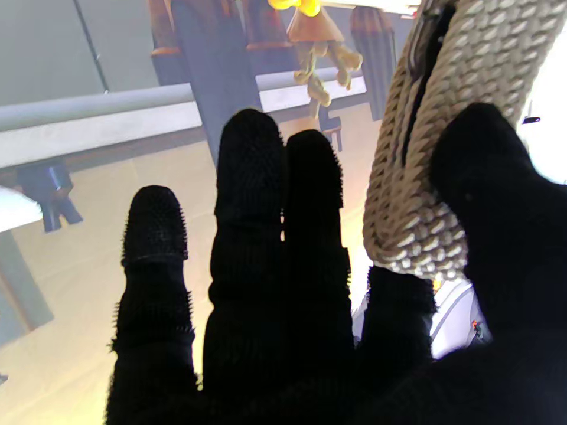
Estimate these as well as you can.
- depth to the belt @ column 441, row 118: 0.091 m
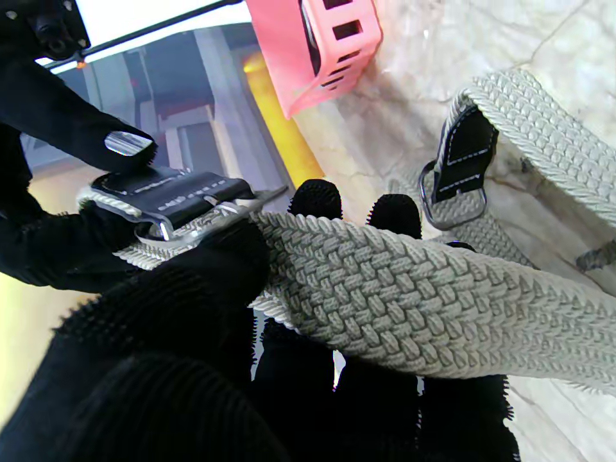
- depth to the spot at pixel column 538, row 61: 0.166 m
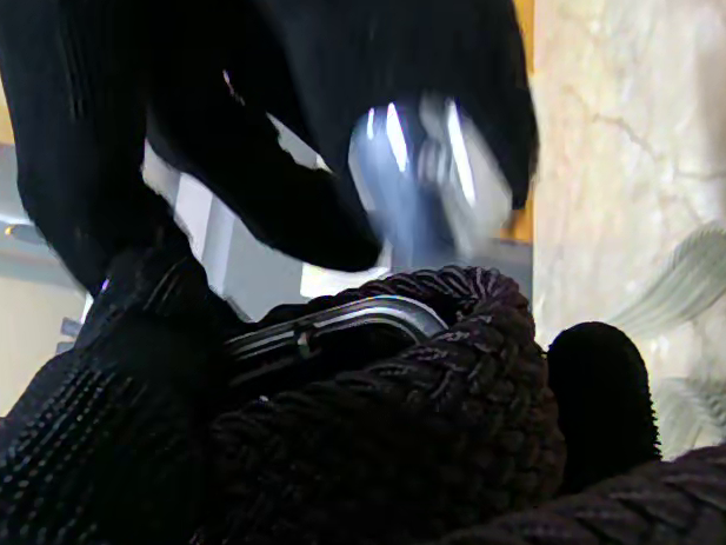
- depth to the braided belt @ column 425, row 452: 0.081 m
